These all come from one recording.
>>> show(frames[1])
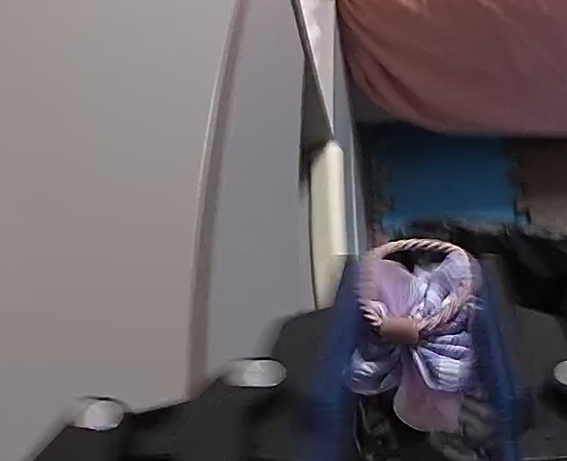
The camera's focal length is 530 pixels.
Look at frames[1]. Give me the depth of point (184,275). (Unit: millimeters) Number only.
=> 179
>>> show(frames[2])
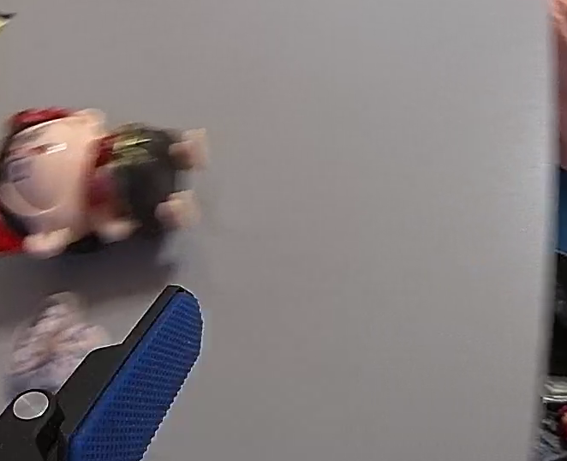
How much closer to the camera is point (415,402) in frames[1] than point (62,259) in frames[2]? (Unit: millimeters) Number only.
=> 105
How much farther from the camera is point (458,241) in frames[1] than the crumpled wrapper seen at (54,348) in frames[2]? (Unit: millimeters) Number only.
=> 529
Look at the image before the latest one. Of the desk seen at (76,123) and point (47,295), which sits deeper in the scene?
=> desk seen at (76,123)
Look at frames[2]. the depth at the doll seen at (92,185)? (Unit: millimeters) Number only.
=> 188
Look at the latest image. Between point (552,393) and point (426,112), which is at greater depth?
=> point (552,393)
